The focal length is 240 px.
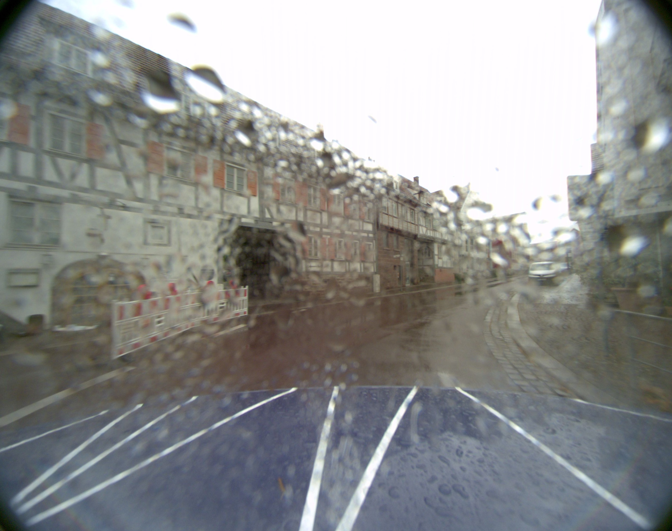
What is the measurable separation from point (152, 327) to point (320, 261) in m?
8.84

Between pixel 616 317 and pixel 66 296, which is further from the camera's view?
pixel 66 296

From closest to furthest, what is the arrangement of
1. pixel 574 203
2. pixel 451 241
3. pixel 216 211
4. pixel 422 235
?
pixel 574 203 → pixel 216 211 → pixel 422 235 → pixel 451 241

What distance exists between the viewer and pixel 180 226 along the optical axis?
8761mm

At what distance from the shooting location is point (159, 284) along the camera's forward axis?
828 centimetres

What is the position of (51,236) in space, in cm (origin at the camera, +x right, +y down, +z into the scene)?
(-822, -91, 680)

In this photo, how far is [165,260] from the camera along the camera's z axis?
8.42 m

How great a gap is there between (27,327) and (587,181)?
12179 mm

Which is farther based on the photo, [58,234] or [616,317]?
[58,234]

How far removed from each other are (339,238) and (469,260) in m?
28.4

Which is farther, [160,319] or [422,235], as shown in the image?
[422,235]

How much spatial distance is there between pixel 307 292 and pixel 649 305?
11726mm

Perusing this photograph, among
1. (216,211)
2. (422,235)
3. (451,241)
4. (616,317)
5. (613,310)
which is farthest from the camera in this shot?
(451,241)

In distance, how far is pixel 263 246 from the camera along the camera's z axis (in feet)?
49.8

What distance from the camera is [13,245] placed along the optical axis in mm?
6399

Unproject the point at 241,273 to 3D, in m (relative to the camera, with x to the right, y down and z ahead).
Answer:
(-7.23, 0.42, 17.86)

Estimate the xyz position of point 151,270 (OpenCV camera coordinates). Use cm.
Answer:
(-641, 6, 814)

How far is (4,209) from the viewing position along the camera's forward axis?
6.24 metres

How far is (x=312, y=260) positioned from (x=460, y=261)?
75.7 ft

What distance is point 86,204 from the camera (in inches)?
283

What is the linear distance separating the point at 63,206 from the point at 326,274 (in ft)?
33.1

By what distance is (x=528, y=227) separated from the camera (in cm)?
5741

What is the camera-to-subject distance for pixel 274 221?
37.3 feet
